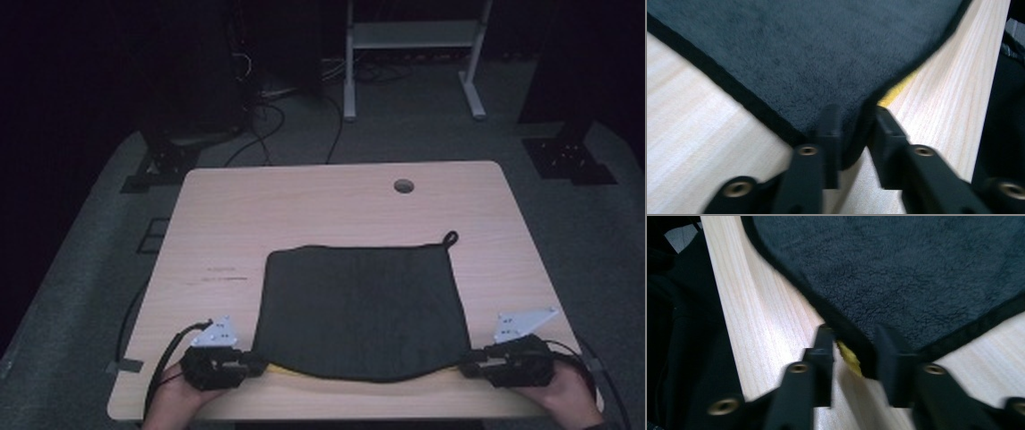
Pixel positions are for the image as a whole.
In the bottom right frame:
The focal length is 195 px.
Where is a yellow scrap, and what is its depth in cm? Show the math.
Position in the image: (849, 358)
Opposite edges: (839, 340), (862, 376)
Span in pixels = sqrt((862 - 839)^2 + (376 - 340)^2) = 43 px
Actual span ≈ 2.1 cm
Distance from the camera = focal length * actual span / span in pixels = 195 * 2.1 / 43 = 9.5 cm
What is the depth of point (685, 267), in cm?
30.8
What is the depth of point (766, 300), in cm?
15.5
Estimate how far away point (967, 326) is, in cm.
9.9
